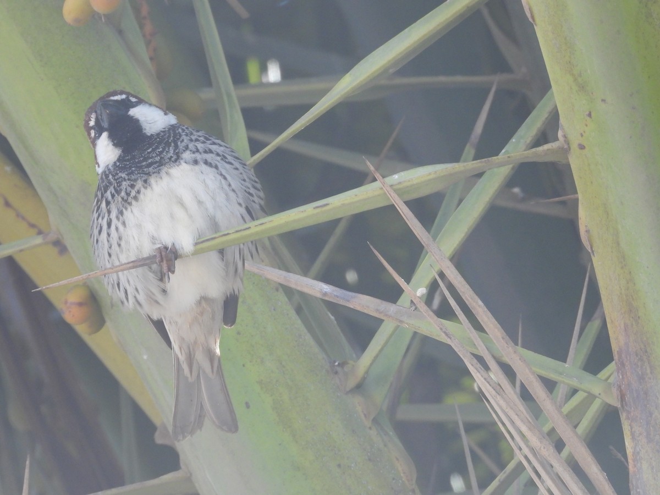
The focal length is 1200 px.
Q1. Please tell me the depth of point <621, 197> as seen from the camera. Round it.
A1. I'd say 0.32 metres.

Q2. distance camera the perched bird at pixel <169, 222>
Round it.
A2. It's about 0.48 metres away.

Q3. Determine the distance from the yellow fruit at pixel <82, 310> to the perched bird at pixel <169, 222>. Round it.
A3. I'd say 0.05 metres.

